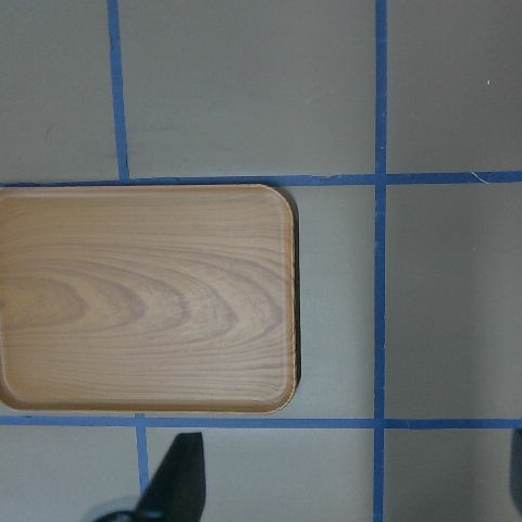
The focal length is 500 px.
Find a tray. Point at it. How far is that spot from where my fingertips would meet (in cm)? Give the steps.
Where the fingertips would meet: pixel (354, 443), depth ~ 16.0 cm
Tray: pixel (132, 298), depth ~ 49.4 cm
Forward = object depth - fingertip depth = 49.4 - 16.0 = 33.4 cm
Right of the fingertips ~ -19.2 cm
Down from the fingertips ~ -2.3 cm
Distance = sqrt(forward**2 + right**2 + down**2) = sqrt(33.4**2 + (-19.2)**2 + (-2.3)**2) = 38.6 cm
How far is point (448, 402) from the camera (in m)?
0.50
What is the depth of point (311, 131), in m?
0.47
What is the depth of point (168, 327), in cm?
49.7
